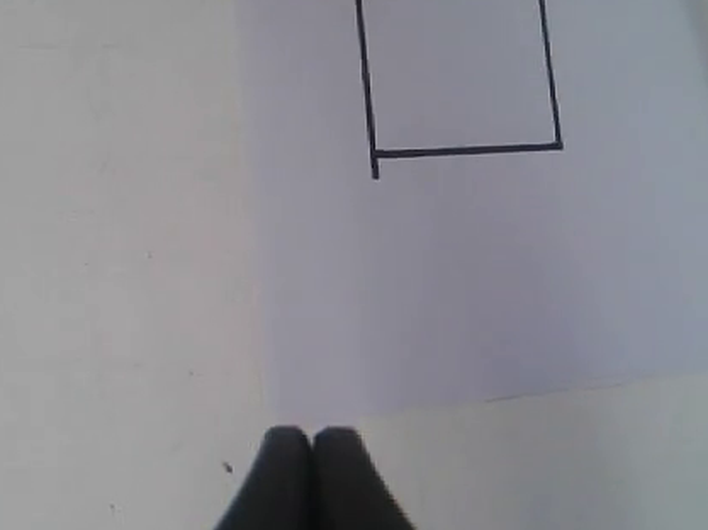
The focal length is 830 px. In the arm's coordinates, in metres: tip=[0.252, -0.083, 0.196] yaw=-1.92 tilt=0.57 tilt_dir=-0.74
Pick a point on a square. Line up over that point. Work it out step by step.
Square: at (457, 60)
Where the gripper would land: (182, 439)
Error right in the picture ≈ 0.104 m
Error up in the picture ≈ 0.147 m
Picture right, in the arm's axes = (cos(yaw), sin(yaw)) = (cos(-1.92), sin(-1.92)) = (-0.342, -0.940)
Picture up, in the arm's axes = (-sin(yaw), cos(yaw)) = (0.940, -0.342)
Move = error right × picture right + error up × picture up = 0.104 × (-0.342, -0.940) + 0.147 × (0.940, -0.342) = (0.103, -0.148) m
New position = tip + move = (0.252, -0.083) + (0.103, -0.148) = (0.355, -0.231) m
Distance to move = √(0.103² + (-0.148)²) = 0.180 m
Already lined up (within 0.02 m)? 0.180 ≥ 0.02, so no
